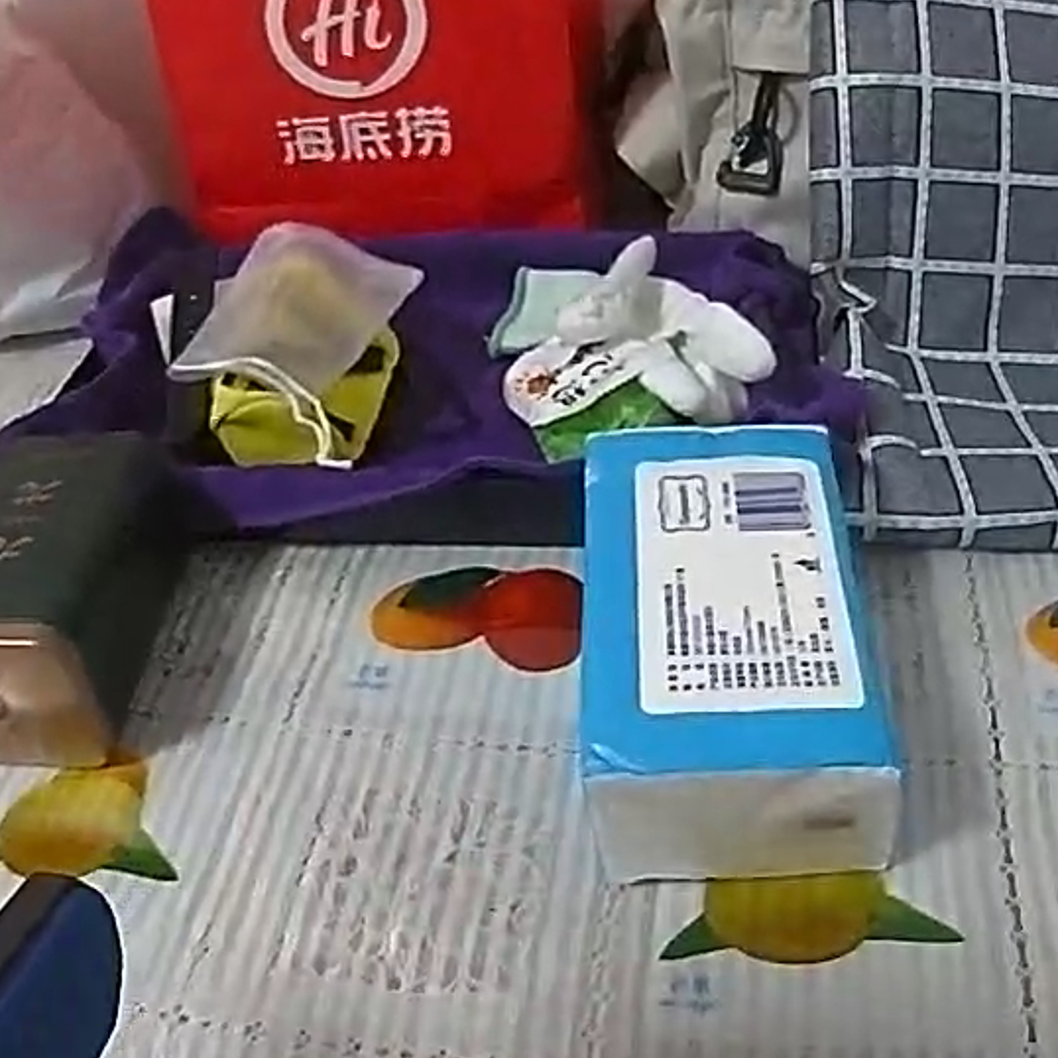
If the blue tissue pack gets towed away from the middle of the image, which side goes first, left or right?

right

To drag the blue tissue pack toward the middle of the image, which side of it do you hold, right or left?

left

